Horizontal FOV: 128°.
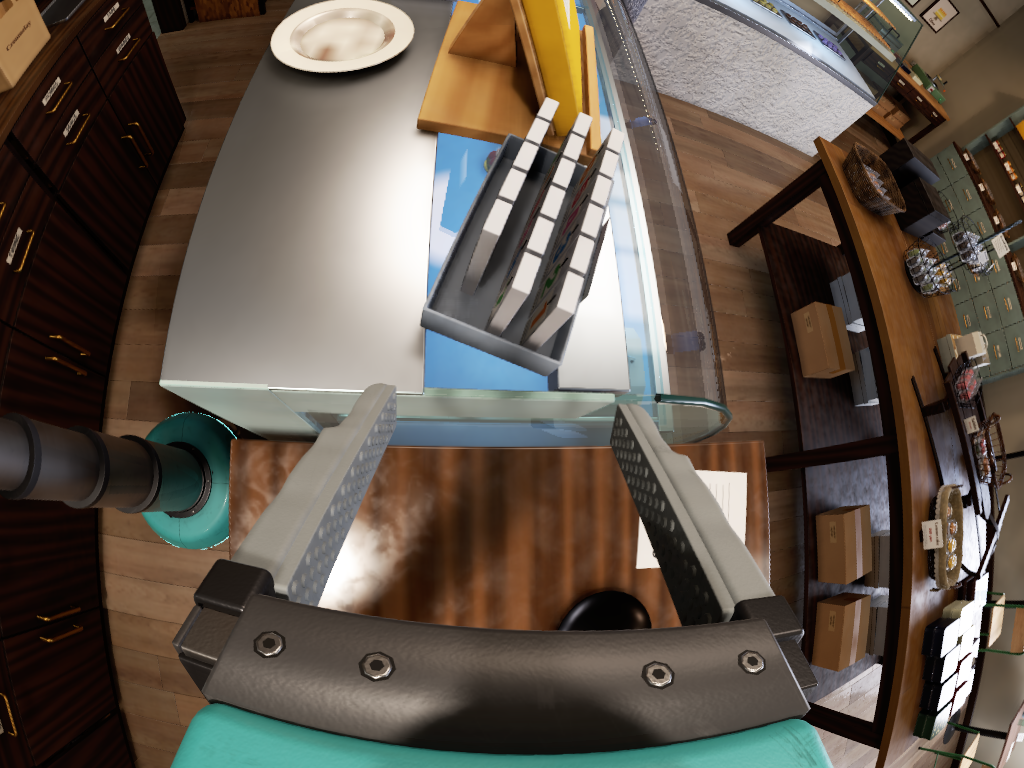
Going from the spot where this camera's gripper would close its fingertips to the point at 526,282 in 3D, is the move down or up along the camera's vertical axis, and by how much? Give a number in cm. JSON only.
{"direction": "up", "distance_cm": 7.3}

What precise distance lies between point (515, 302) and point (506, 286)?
0.019 m

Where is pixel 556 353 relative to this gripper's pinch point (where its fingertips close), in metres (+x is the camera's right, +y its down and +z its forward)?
(0.037, -0.035, 0.187)

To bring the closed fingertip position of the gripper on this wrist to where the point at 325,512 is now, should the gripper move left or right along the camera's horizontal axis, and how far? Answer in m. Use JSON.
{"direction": "left", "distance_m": 0.039}

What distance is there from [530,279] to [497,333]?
74mm

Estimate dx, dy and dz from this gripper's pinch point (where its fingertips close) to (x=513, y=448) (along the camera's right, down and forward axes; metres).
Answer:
(0.004, 0.073, 0.428)

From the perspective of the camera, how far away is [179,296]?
305 mm

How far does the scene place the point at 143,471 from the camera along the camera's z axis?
65.4 centimetres

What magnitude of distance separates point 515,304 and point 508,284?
0.053 ft

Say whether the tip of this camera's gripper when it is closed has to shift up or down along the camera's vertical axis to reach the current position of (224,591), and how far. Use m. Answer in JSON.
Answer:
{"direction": "down", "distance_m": 0.024}

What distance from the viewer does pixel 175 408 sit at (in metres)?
1.293

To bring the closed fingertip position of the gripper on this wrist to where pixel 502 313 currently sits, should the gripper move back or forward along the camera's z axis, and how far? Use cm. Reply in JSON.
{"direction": "forward", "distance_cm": 13.8}

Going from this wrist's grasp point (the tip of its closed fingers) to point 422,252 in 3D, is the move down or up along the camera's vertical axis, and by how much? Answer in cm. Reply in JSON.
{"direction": "up", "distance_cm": 12.2}

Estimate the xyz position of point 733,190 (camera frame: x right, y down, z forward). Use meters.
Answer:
(1.264, -1.104, 2.240)

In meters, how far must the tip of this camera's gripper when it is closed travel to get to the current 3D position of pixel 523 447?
0.439

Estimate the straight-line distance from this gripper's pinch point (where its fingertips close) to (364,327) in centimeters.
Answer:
21.3

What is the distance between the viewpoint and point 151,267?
1362 mm

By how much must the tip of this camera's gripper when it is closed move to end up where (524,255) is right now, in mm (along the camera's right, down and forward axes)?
(10, -91, 109)

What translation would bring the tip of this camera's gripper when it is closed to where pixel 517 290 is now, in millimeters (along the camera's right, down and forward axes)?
(6, -68, 103)

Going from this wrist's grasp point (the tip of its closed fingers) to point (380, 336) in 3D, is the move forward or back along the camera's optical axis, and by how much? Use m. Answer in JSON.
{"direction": "forward", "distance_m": 0.175}
